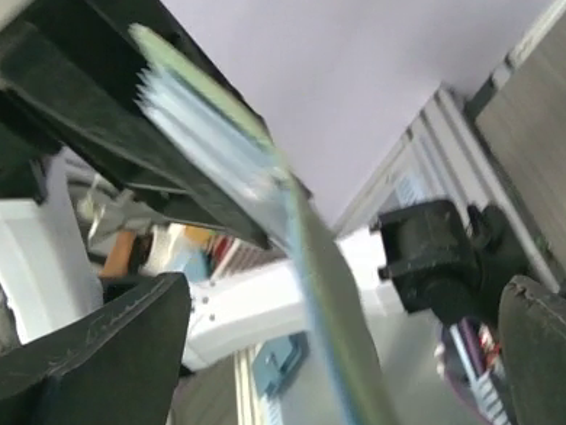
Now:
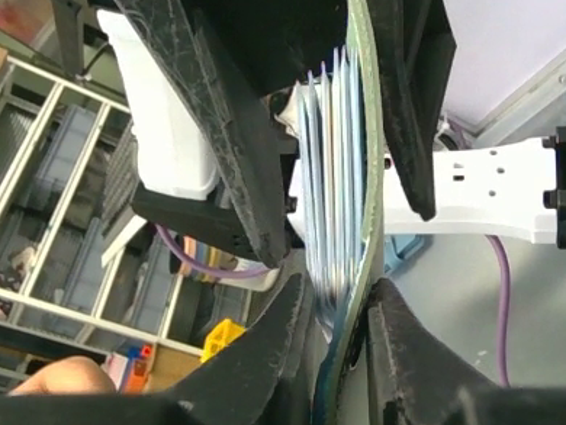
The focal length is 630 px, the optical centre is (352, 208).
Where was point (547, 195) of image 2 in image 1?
[381, 270]
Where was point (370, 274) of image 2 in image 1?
moved
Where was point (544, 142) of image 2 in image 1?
[371, 229]
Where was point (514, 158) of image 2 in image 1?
[350, 248]
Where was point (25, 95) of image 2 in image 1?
out of view
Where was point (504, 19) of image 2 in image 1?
[329, 138]
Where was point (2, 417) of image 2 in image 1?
on the gripper
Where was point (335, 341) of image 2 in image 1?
moved
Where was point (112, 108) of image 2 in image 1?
out of view
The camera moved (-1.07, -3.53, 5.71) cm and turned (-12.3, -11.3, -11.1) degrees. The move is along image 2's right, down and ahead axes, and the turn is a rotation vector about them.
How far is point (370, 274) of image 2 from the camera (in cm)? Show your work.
In image 1: it moved, so can't triangulate
Estimated depth ≈ 12.7 cm
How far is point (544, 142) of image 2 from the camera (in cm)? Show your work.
In image 1: (371, 229)
Lens distortion: small
With the camera's turn undone = (371, 229) rotated by (12.3, 11.3, 11.1) degrees = (508, 108)
Shift in x = 508 − 544 = -36 px
Pixels from centre = 508 − 352 = 156 px
Depth = (focal length × move right − pixels from centre × move ahead) ÷ shift = (630 × (-1.07) − 156 × 5.71) ÷ (-36) = (-674.1 − 890.76) ÷ (-36) = -1564.86 ÷ (-36) = 43.5 cm
